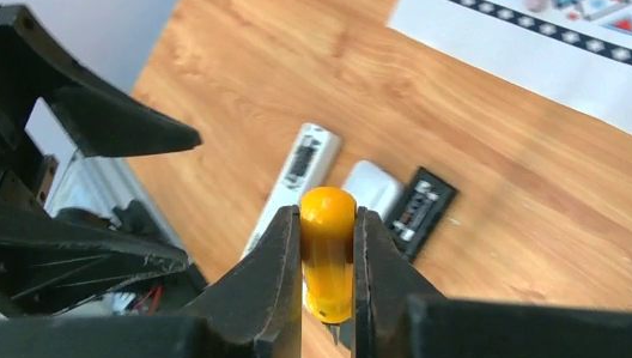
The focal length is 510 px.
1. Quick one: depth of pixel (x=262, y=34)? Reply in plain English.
The depth of pixel (x=262, y=34) is 57.2 centimetres.
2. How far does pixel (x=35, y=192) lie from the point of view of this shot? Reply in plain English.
The depth of pixel (x=35, y=192) is 28.4 centimetres.
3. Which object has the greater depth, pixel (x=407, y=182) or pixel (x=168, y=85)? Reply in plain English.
Of the two, pixel (x=407, y=182) and pixel (x=168, y=85), the farther is pixel (x=168, y=85).
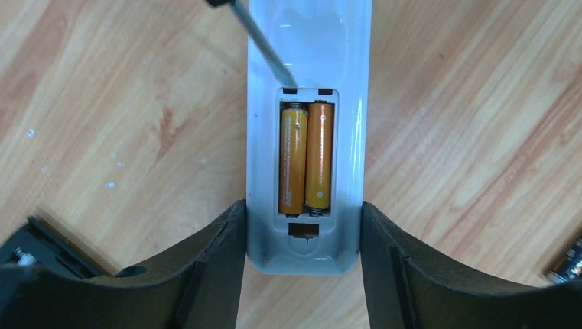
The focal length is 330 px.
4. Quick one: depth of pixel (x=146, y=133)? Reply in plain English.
The depth of pixel (x=146, y=133) is 15.1 centimetres.
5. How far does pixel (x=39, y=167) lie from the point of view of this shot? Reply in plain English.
The depth of pixel (x=39, y=167) is 15.3 centimetres.
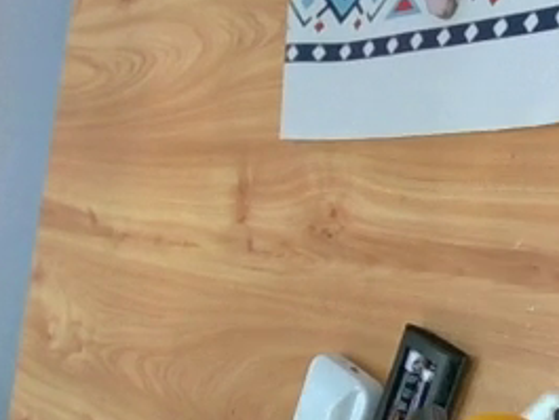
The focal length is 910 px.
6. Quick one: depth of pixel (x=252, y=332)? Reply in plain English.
The depth of pixel (x=252, y=332) is 51.5 centimetres.
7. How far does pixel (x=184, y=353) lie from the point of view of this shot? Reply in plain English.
The depth of pixel (x=184, y=353) is 57.6 centimetres.
